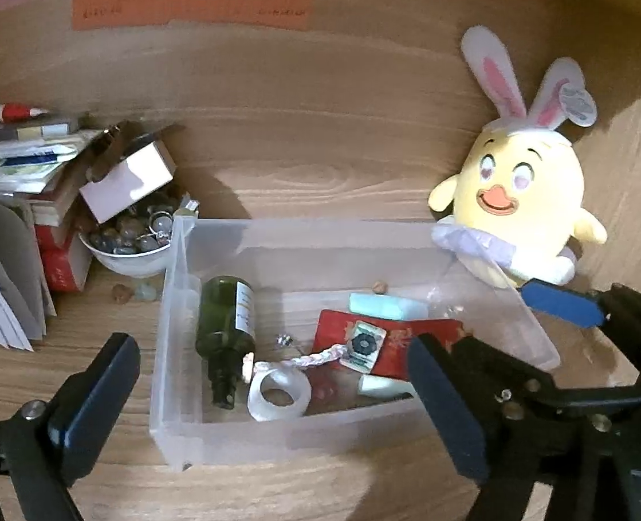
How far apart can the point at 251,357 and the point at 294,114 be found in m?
0.225

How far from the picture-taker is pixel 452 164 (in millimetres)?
406

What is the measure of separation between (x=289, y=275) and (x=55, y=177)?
0.204m

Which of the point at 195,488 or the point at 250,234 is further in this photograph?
the point at 250,234

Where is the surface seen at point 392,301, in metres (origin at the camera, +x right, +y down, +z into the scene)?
(0.063, 0.036, 0.305)

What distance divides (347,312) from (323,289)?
3.2 centimetres

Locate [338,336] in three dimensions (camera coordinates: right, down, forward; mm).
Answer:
(15, 60, 276)

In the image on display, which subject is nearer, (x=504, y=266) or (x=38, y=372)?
(x=38, y=372)

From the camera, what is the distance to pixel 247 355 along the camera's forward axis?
21.8 cm

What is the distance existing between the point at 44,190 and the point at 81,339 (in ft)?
0.401

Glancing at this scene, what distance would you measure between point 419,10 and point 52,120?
0.356 meters

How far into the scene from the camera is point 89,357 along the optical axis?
0.218m

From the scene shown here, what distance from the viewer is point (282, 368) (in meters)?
0.220

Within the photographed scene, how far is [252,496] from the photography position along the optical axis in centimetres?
17.7

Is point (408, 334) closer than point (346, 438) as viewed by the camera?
No

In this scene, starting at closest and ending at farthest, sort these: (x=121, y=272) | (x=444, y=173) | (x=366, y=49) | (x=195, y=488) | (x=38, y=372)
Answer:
1. (x=195, y=488)
2. (x=38, y=372)
3. (x=121, y=272)
4. (x=366, y=49)
5. (x=444, y=173)

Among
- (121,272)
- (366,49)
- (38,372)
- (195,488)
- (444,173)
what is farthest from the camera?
(444,173)

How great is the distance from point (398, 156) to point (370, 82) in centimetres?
9.5

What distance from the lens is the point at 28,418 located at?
0.180 feet

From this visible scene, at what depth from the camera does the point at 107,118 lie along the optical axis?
0.846 feet

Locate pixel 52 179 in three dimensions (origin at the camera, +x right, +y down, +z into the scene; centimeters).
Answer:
(-17.8, -5.3, 18.1)

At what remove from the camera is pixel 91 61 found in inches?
8.63

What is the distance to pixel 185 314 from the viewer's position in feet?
0.737
